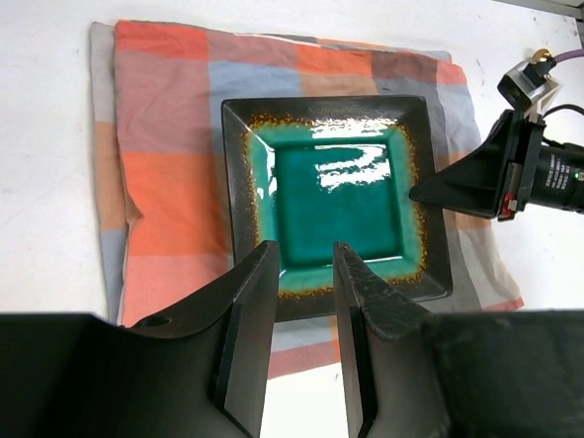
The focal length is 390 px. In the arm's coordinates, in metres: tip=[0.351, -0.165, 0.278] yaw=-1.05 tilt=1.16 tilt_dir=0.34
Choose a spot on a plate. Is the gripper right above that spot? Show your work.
Plate: pixel (323, 170)
Where the gripper would land: (216, 279)
Error right in the image ≈ 0.087 m
Error up in the image ≈ 0.101 m
Image right, in the arm's axes = (cos(yaw), sin(yaw)) = (cos(-1.05), sin(-1.05)) = (0.498, -0.867)
Image up, in the arm's axes = (-sin(yaw), cos(yaw)) = (0.867, 0.498)
Move = error right * image right + error up * image up = 0.087 * (0.498, -0.867) + 0.101 * (0.867, 0.498) = (0.131, -0.025) m
Target = tip + move = (0.351, -0.165) + (0.131, -0.025) = (0.482, -0.190) m
Distance to move = sqrt(0.131^2 + (-0.025)^2) = 0.133 m
Lined up (within 0.02 m)? 0.133 >= 0.02, so no
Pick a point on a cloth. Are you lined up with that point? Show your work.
Cloth: pixel (172, 72)
Where the gripper would land: (216, 279)
Error right in the image ≈ -0.058 m
Error up in the image ≈ 0.205 m
Image right, in the arm's axes = (cos(yaw), sin(yaw)) = (cos(-1.05), sin(-1.05)) = (0.498, -0.867)
Image up, in the arm's axes = (-sin(yaw), cos(yaw)) = (0.867, 0.498)
Move = error right * image right + error up * image up = -0.058 * (0.498, -0.867) + 0.205 * (0.867, 0.498) = (0.149, 0.152) m
Target = tip + move = (0.351, -0.165) + (0.149, 0.152) = (0.500, -0.013) m
Distance to move = sqrt(0.149^2 + 0.152^2) = 0.213 m
Lined up (within 0.02 m)? 0.213 >= 0.02, so no
